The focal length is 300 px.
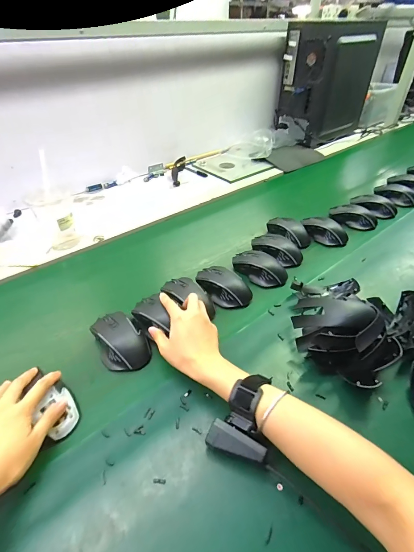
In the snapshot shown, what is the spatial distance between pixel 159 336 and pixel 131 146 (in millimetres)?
715

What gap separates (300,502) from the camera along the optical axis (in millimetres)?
331

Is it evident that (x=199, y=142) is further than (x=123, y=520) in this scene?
Yes

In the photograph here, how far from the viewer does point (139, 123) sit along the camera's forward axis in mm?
927

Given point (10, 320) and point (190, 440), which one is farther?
point (10, 320)

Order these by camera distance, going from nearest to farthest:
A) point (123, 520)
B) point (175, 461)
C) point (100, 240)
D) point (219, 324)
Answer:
point (123, 520) < point (175, 461) < point (219, 324) < point (100, 240)

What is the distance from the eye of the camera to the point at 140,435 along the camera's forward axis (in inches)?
15.16

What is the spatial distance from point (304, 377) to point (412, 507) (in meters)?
0.207

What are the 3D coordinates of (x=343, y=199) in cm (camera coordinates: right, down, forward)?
(40.4, -22.8, 90.3)

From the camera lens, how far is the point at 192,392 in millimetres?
429

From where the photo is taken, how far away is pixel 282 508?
329mm

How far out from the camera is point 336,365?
0.436 meters

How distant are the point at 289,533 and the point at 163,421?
18.1 cm

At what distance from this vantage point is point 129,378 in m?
0.451

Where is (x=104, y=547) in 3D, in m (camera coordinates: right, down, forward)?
(-0.103, 0.272, 0.305)

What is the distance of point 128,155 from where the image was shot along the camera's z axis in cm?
95.0

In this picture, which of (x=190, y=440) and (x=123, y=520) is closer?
(x=123, y=520)

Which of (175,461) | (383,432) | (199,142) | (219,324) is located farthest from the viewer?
(199,142)

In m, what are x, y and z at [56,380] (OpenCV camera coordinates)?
(-0.205, 0.142, 0.414)

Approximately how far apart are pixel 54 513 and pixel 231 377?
0.238 meters

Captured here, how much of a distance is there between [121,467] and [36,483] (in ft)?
0.313

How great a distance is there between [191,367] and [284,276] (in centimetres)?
29.9

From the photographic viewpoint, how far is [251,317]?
541 mm
